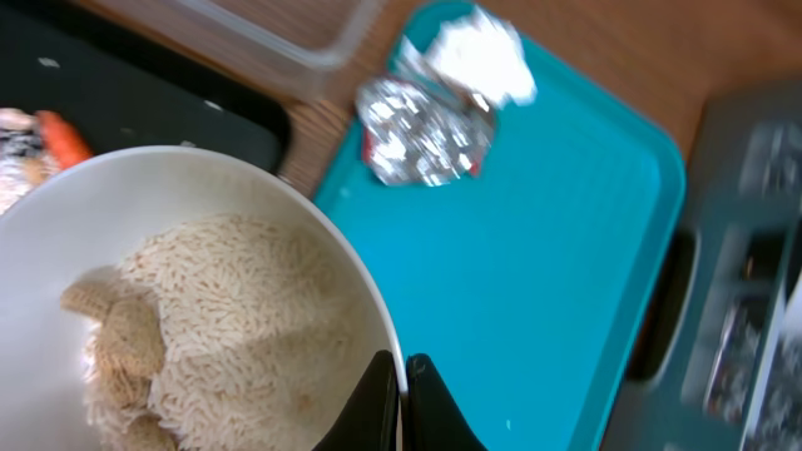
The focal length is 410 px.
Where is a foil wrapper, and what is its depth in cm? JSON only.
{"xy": [427, 133], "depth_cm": 30.6}
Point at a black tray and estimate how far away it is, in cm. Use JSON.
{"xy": [138, 95], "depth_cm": 28.0}
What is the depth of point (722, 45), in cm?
44.0
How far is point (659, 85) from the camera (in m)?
0.411
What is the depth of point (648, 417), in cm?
34.0
